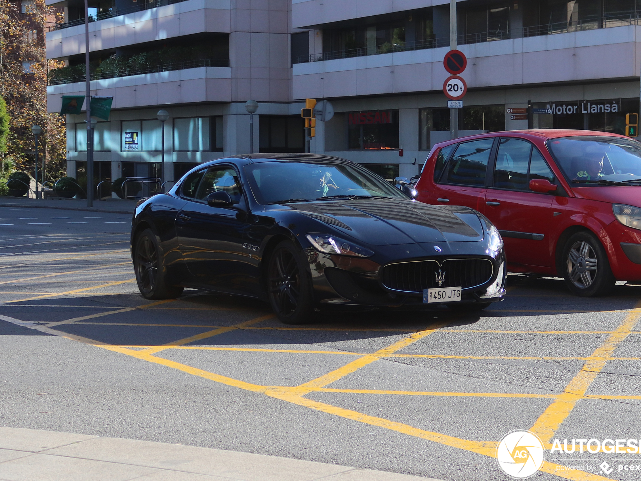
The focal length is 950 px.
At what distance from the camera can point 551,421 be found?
193 inches

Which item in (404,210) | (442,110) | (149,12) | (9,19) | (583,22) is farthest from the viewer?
(9,19)

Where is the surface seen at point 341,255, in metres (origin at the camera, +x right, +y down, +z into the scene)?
(0.16, 0.12, 7.45)

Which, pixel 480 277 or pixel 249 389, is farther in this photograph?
pixel 480 277

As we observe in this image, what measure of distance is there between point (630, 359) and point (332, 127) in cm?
3557

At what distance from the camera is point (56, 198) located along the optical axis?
4708 centimetres

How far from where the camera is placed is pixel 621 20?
29.8 m

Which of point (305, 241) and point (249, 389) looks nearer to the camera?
point (249, 389)

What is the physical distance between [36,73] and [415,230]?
62.6 metres

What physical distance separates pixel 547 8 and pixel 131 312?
26664 mm

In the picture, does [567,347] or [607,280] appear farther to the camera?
[607,280]

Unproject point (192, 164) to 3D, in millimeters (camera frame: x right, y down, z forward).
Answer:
(-6256, -3716, 46508)

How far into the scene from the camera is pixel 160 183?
149 feet

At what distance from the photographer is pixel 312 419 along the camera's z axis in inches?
199

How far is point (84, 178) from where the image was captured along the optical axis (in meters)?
49.6

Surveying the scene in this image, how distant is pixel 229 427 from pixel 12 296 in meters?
6.25

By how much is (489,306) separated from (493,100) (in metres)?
27.0

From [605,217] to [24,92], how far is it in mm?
60545

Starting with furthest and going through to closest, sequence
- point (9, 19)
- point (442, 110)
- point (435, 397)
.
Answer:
point (9, 19) > point (442, 110) > point (435, 397)

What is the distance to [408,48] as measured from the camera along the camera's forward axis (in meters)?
36.8

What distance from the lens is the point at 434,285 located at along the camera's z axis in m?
7.58

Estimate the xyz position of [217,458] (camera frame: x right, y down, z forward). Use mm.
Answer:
(-461, 975, 4276)

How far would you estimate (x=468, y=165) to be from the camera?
10967 mm
